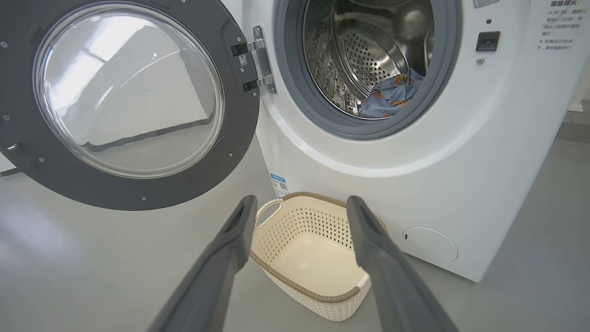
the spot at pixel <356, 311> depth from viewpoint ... 438 millimeters
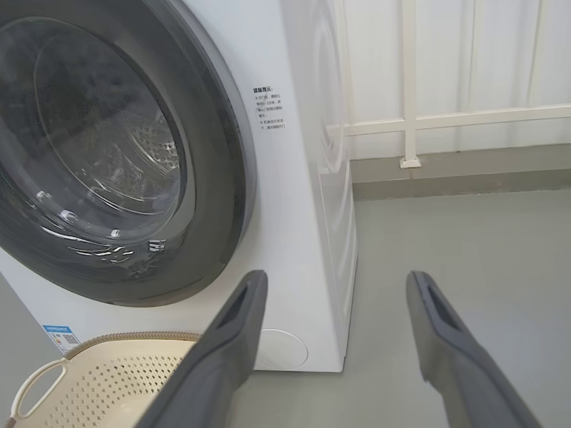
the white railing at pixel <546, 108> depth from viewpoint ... 1018 millimeters
